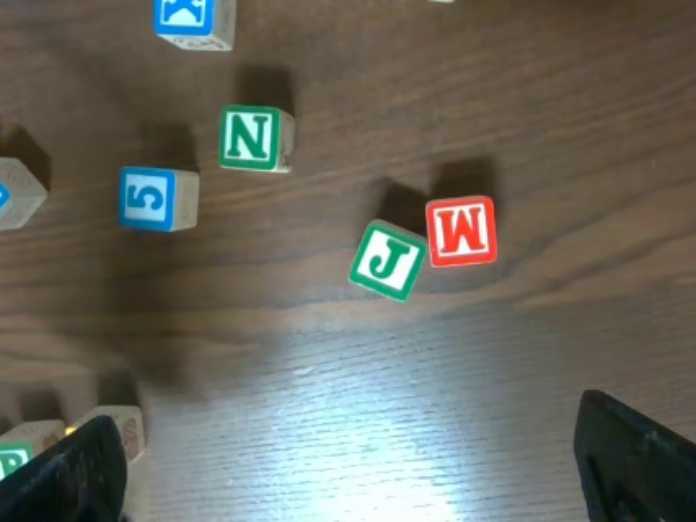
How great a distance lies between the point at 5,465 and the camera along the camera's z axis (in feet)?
0.97

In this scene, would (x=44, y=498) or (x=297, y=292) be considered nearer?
(x=44, y=498)

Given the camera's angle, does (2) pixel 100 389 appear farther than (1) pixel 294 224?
Yes

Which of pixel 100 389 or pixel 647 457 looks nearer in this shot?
pixel 647 457

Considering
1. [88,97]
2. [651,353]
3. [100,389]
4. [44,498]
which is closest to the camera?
[44,498]

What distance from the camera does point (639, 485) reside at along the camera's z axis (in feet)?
0.26

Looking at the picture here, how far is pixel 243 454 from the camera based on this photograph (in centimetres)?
31.0

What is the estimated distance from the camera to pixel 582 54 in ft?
0.83

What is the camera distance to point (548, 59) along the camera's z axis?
257 mm

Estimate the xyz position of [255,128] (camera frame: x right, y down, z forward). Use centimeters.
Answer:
(-4.4, -6.4, 25.1)

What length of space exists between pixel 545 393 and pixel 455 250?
98mm

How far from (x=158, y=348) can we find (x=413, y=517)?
17.5 cm

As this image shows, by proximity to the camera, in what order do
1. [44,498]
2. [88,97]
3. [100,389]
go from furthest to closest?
[100,389] > [88,97] > [44,498]

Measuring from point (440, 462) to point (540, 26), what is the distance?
0.23m

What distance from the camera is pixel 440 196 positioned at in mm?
273

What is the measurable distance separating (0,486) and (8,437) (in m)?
0.29

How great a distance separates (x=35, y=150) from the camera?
30.2 cm

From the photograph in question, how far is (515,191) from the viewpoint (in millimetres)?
268

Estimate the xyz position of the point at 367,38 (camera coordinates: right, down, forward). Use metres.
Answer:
(0.010, -0.113, 0.267)

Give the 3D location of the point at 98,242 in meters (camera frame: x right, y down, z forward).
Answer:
(-0.146, -0.011, 0.304)

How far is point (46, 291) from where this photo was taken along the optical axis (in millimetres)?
313

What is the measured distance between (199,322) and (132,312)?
4.2 cm

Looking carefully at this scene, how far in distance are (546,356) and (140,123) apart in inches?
9.95
